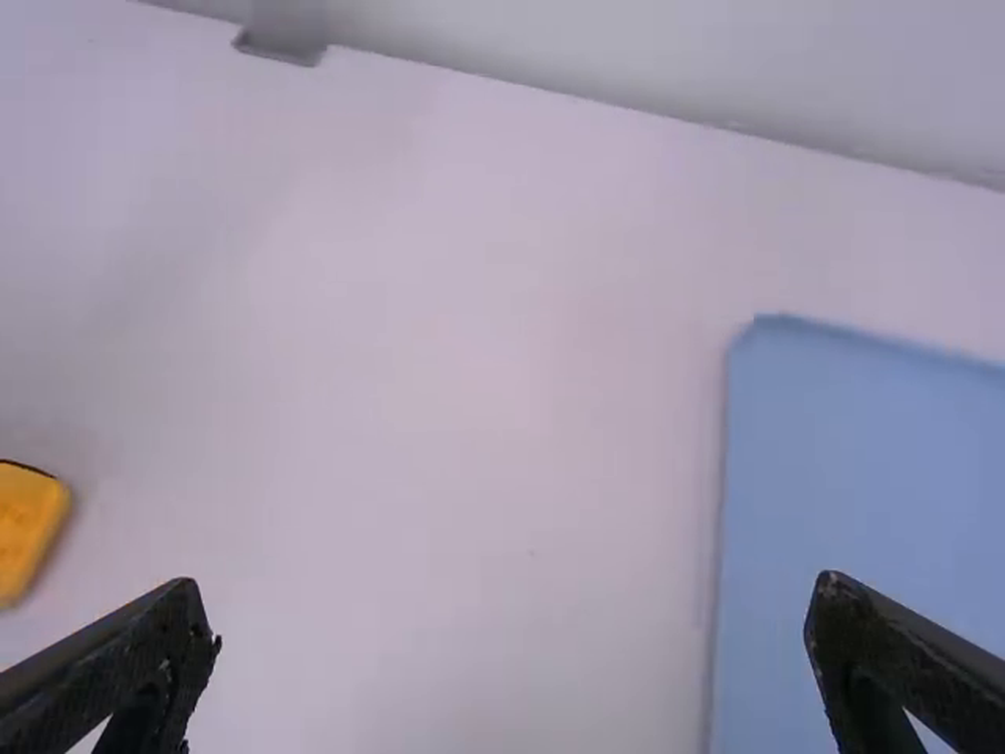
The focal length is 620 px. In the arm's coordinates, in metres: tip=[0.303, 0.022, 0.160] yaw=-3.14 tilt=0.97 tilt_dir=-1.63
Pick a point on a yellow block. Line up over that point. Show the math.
Yellow block: pixel (33, 498)
Where the gripper would land: (469, 688)
Offset right in the image ~ -0.191 m
Offset up in the image ~ 0.070 m
Image right, in the arm's axes = (cos(yaw), sin(yaw)) = (cos(-3.14), sin(-3.14)) = (-1.000, -0.002)
Image up, in the arm's axes = (-sin(yaw), cos(yaw)) = (0.002, -1.000)
Move = offset right * image right + offset up * image up = -0.191 * (-1.000, -0.002) + 0.070 * (0.002, -1.000) = (0.191, -0.070) m
Target = tip + move = (0.303, 0.022) + (0.191, -0.070) = (0.494, -0.048) m
Length of the move = sqrt(0.191**2 + (-0.070)**2) = 0.203 m
Lined up before moving (within 0.02 m)? 0.203 >= 0.02, so no
